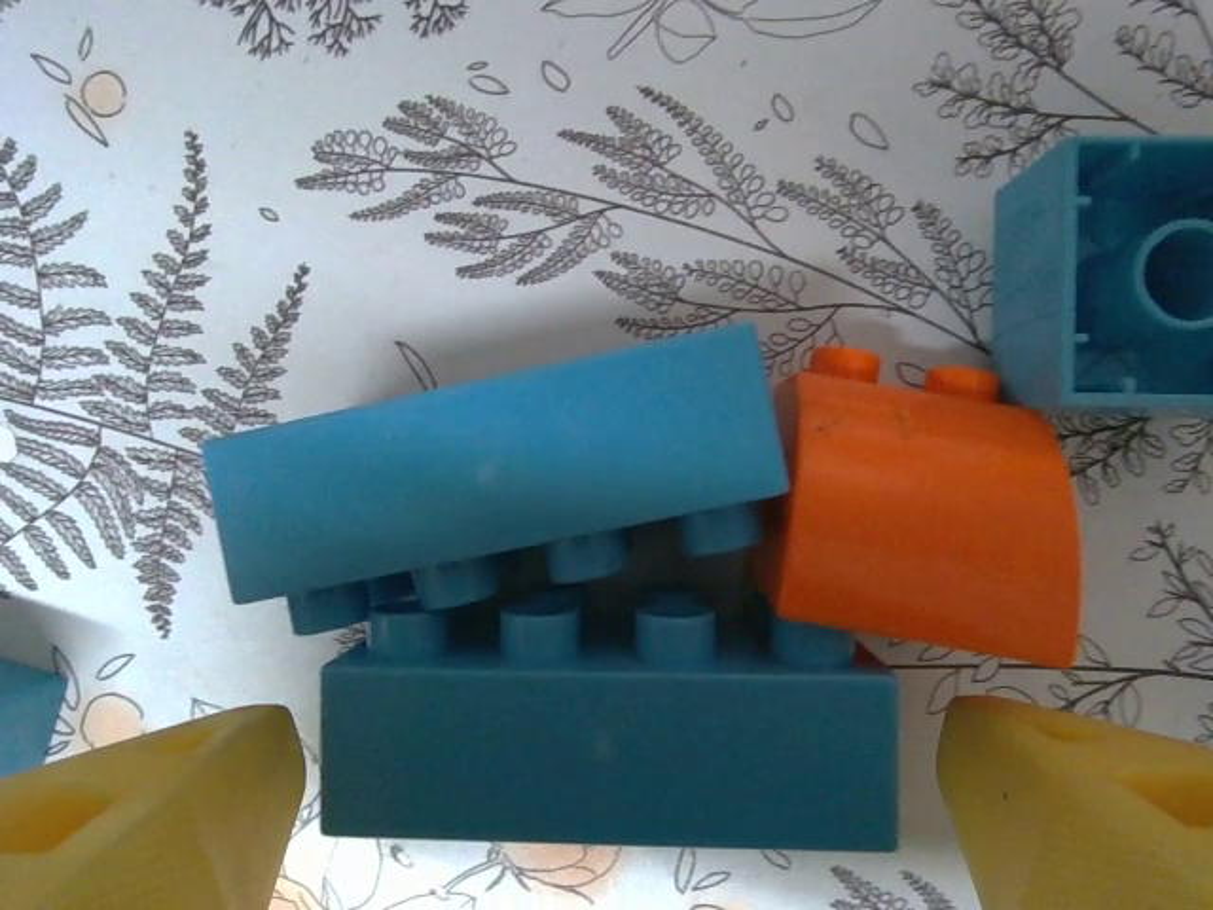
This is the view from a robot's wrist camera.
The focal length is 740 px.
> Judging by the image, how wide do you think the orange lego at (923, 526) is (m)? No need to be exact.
That'd be about 0.03 m.
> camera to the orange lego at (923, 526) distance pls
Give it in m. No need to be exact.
Somewhere near 0.08 m.
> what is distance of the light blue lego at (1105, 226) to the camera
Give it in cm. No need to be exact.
The depth is 9 cm.
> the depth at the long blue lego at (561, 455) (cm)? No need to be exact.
8 cm, roughly.
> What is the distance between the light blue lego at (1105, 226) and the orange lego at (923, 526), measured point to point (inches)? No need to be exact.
Roughly 2 in.
